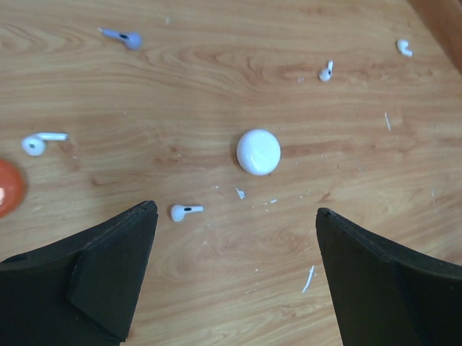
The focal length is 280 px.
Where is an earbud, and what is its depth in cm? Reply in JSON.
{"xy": [132, 40], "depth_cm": 25.8}
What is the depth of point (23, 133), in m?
0.23
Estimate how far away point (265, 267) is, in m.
0.32
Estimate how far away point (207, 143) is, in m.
0.29
